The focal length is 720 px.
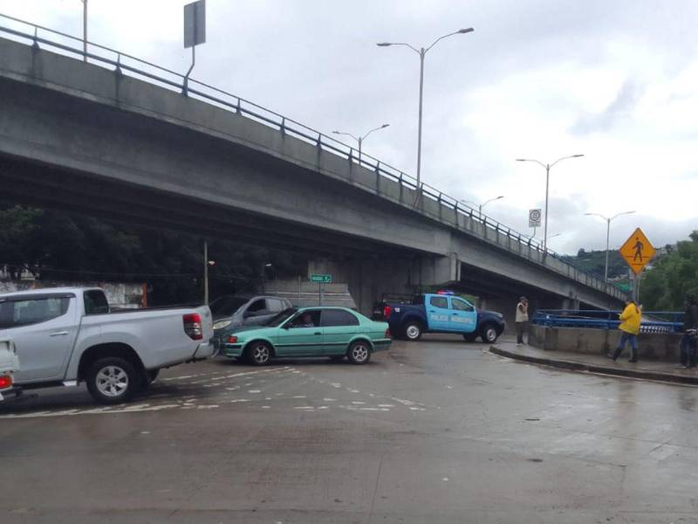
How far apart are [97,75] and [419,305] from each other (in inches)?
601

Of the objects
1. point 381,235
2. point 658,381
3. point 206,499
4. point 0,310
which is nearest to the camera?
point 206,499

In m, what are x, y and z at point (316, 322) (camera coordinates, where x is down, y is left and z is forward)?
(1.47, 0.79, 17.42)

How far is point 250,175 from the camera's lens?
80.0 ft

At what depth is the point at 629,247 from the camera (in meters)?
18.2

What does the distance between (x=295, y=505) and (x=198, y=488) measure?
1.04 m

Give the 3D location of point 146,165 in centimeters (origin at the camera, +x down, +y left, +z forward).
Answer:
(-273, 575, 2039)

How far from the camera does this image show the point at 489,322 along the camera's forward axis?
29.0 meters

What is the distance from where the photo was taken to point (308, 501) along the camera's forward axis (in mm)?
6199

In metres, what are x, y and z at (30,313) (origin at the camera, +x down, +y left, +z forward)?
(0.79, 4.86, 10.99)

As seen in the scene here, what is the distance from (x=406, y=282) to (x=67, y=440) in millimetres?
30473

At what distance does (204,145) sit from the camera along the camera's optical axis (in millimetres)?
21984

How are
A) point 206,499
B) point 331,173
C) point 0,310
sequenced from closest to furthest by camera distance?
point 206,499 → point 0,310 → point 331,173

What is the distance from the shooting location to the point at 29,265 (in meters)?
50.8

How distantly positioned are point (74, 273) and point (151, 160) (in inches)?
1368

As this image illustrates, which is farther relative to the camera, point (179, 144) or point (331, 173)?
point (331, 173)

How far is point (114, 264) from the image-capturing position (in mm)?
55000

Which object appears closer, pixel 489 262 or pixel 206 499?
pixel 206 499

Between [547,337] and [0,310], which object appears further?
[547,337]

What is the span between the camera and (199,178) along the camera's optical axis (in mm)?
22203

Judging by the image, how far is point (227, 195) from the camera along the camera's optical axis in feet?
76.5

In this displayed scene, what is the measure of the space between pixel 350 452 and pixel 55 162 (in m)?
13.4

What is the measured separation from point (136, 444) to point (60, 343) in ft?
10.8
